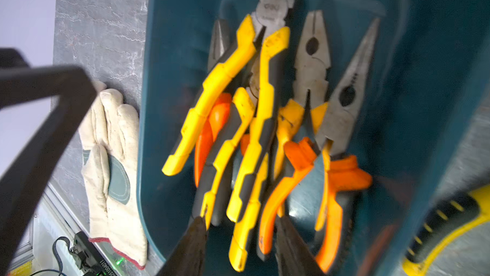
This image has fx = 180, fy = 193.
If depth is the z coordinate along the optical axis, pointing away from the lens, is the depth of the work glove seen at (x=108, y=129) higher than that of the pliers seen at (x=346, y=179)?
yes

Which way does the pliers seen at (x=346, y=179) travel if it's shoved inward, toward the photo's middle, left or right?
left

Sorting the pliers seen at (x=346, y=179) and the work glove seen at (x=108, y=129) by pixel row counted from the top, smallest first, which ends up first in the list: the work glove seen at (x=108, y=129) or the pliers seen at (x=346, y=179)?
the work glove

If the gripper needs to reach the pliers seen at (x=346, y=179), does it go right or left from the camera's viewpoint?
right

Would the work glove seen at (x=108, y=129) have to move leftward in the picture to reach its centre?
no

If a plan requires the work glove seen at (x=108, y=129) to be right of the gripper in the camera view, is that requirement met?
no

